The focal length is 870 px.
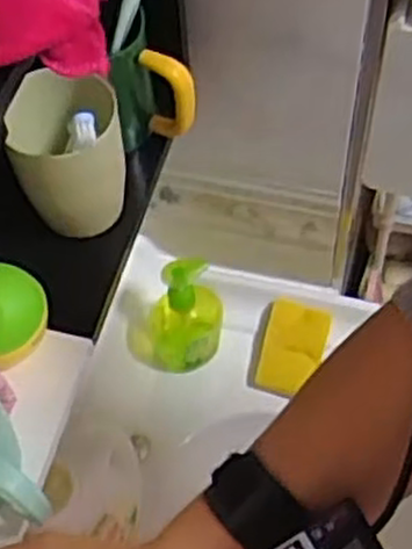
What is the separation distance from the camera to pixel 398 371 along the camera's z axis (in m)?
0.448

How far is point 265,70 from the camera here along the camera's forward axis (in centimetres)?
73.2

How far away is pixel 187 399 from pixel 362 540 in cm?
56.4

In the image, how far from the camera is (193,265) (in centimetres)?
86.2

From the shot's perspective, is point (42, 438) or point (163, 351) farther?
point (163, 351)

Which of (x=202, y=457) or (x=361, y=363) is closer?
(x=361, y=363)

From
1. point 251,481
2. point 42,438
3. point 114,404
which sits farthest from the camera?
point 114,404

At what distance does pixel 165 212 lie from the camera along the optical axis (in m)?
0.933

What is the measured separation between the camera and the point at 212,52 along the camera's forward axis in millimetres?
732

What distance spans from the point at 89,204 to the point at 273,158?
0.926 ft

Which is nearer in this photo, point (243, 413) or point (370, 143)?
point (370, 143)

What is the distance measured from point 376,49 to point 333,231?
9.31 inches

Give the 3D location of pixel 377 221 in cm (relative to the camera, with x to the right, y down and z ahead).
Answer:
(26.1, -8.1, 131.9)

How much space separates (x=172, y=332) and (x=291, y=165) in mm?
248

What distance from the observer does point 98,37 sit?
46.3 centimetres

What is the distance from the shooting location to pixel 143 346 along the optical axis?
0.984 metres

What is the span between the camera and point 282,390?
97.6cm

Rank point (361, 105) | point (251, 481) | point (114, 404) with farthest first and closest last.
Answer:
point (114, 404), point (361, 105), point (251, 481)

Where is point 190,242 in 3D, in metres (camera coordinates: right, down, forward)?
(-0.017, -0.036, 0.964)

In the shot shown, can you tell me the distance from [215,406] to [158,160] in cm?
36.8

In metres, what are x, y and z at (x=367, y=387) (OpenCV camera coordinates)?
(0.084, 0.059, 0.454)

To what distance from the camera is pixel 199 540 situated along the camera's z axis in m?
0.441

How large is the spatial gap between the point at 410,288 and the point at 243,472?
0.132 metres
